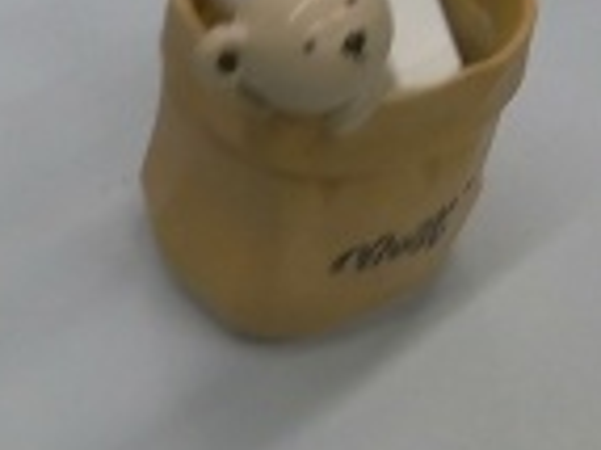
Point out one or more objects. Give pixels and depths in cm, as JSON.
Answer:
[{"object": "small tan cup", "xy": [342, 153], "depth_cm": 18.1}]

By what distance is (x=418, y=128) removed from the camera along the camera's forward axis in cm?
18.4

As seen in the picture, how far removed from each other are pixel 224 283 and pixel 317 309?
23 mm

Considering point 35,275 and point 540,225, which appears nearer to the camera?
point 35,275

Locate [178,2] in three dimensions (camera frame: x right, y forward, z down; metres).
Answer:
(-0.025, 0.187, -0.045)

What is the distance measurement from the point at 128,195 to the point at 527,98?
0.132 meters

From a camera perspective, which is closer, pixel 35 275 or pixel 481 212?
pixel 35 275

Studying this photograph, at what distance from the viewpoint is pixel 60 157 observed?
0.858 feet

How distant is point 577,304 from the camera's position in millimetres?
250

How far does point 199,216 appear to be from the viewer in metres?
0.206

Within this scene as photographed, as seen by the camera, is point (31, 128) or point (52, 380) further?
point (31, 128)

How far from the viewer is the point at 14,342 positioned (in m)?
0.220

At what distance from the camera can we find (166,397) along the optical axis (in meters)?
0.216

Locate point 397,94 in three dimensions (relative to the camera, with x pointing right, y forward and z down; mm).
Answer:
(18, 177, -24)

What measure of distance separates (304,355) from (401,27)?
0.083 metres

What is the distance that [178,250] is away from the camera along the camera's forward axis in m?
0.215

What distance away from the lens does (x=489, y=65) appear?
0.187m
